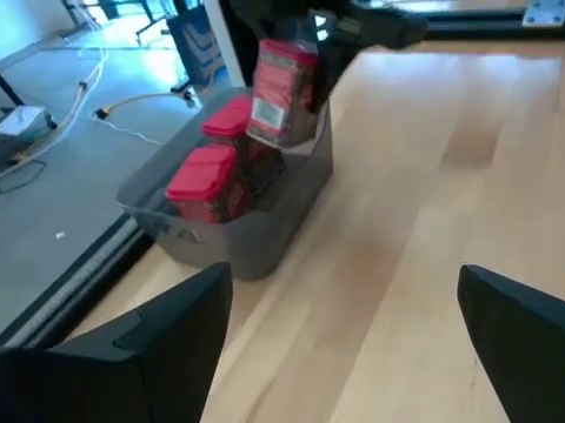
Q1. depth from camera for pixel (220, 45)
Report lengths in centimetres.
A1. 135.0

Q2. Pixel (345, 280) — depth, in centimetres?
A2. 31.6

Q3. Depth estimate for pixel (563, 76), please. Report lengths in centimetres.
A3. 44.3

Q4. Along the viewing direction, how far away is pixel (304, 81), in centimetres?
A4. 30.9

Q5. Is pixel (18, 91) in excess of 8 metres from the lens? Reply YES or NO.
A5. NO

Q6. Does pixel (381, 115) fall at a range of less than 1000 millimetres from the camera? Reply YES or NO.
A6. YES

